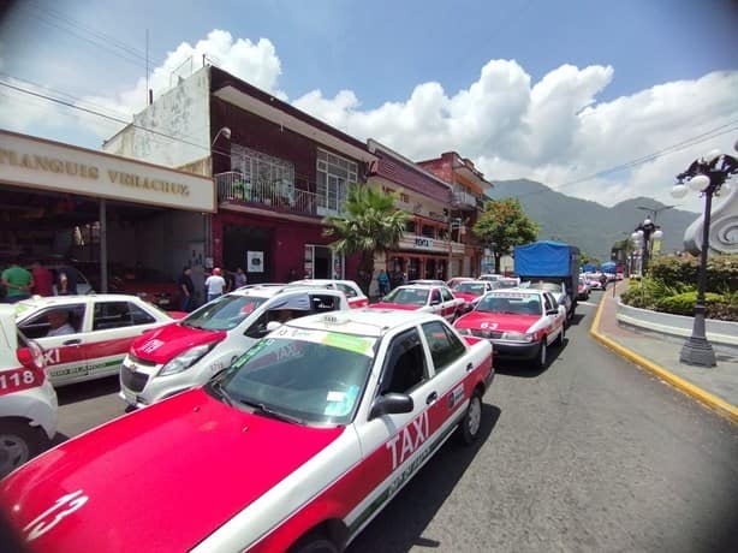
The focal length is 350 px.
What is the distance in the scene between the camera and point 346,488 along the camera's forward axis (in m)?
2.00

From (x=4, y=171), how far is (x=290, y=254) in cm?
923

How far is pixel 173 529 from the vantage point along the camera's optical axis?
1.47 m

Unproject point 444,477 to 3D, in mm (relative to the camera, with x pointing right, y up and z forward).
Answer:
(703, -1885, 3254)

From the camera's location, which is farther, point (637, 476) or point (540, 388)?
point (540, 388)

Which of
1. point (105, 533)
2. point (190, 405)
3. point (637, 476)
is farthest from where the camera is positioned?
point (637, 476)

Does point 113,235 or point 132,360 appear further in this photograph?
point 113,235

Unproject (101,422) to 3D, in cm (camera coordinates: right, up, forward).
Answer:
(-328, -179, 427)

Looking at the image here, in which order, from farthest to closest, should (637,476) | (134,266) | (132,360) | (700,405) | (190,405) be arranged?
(134,266), (700,405), (132,360), (637,476), (190,405)

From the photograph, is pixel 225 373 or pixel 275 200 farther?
pixel 275 200

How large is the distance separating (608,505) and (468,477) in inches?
45.2

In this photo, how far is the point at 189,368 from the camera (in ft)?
14.0

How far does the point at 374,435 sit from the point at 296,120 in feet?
49.1

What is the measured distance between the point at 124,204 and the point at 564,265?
669 inches

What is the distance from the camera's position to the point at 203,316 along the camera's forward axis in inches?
214

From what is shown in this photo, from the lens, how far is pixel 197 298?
12875 millimetres

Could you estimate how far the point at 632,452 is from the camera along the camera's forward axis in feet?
12.6

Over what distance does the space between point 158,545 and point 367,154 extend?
64.7 feet

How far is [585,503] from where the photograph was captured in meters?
2.97

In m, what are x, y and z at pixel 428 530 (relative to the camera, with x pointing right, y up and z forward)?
(0.44, -1.89, 2.58)

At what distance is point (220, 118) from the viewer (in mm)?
12984

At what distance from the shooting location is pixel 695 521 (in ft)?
9.11

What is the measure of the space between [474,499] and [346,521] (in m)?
1.49
